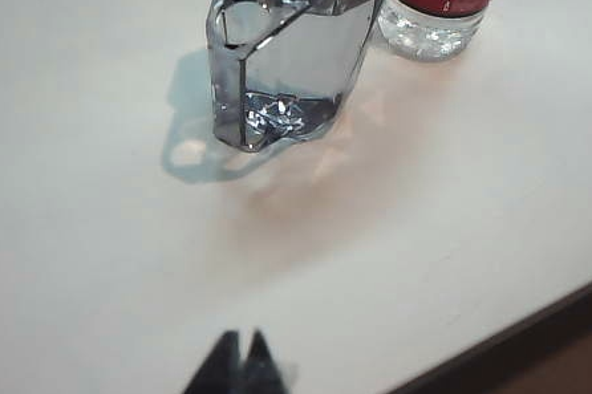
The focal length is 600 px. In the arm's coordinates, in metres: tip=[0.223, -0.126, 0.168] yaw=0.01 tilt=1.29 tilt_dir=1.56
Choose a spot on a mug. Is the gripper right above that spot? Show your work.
Mug: at (294, 20)
Spot straight below the gripper: below the image
Error right in the image ≈ 0.008 m
Error up in the image ≈ 0.162 m
Image right, in the arm's axes = (cos(yaw), sin(yaw)) = (cos(0.01), sin(0.01)) = (1.000, 0.010)
Image up, in the arm's axes = (-sin(yaw), cos(yaw)) = (-0.010, 1.000)
Move = error right * image right + error up * image up = 0.008 * (1.000, 0.010) + 0.162 * (-0.010, 1.000) = (0.006, 0.162) m
New position = tip + move = (0.223, -0.126) + (0.006, 0.162) = (0.229, 0.036) m
Length of the move = sqrt(0.006^2 + 0.162^2) = 0.162 m
Lined up (within 0.02 m)? 0.162 >= 0.02, so no
